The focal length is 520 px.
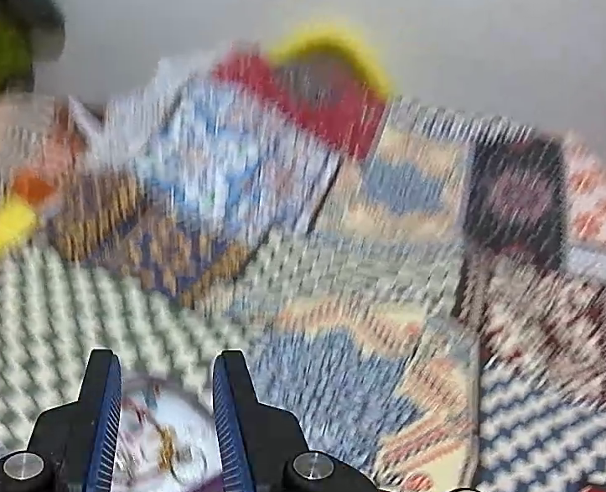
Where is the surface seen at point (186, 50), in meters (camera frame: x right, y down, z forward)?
(-0.331, -0.594, 1.468)

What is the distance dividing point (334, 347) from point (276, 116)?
36.9cm

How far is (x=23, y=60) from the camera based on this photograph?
4.976 feet

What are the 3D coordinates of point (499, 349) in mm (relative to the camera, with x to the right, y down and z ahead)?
(174, 86, 420)

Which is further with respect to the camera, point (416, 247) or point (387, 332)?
point (416, 247)

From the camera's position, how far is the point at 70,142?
0.930 metres

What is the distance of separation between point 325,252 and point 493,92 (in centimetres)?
101.3

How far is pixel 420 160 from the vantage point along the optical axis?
719 mm

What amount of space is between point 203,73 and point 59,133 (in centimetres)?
43.8

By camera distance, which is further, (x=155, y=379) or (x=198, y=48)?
(x=198, y=48)

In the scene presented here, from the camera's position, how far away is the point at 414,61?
1.326 metres

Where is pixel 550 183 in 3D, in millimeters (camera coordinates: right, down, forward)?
(347, -81, 655)

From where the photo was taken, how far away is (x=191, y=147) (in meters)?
0.574

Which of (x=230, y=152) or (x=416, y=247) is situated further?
(x=230, y=152)

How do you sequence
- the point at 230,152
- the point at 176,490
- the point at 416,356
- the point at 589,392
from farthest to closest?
1. the point at 230,152
2. the point at 589,392
3. the point at 416,356
4. the point at 176,490

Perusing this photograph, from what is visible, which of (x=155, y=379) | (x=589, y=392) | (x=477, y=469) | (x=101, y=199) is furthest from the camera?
(x=101, y=199)

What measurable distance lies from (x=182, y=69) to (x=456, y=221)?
42.5 cm

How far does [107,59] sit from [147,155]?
120.4 centimetres

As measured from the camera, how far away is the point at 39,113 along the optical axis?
0.959 metres

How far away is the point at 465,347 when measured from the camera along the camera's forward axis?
39.9cm

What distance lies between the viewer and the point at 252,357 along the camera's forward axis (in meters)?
0.362

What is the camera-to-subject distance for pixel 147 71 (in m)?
1.536

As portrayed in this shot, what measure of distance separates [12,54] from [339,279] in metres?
1.526
